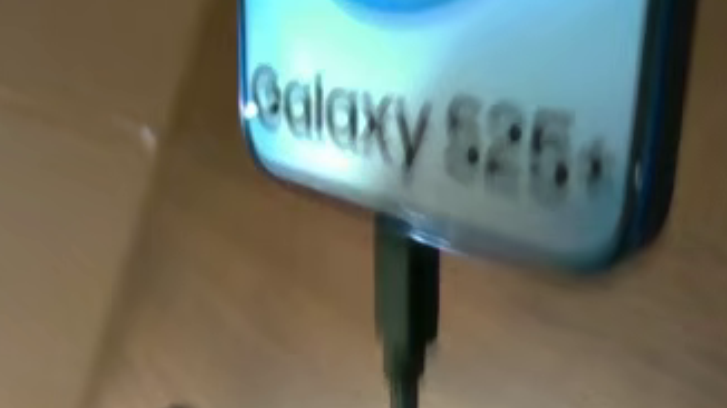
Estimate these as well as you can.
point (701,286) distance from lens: 10 inches.
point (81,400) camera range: 35 inches.
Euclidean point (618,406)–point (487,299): 3 inches.
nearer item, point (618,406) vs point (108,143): Point (618,406).
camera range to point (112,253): 34 inches.
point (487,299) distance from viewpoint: 13 inches.
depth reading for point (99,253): 34 inches.
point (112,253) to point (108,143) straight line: 5 inches.
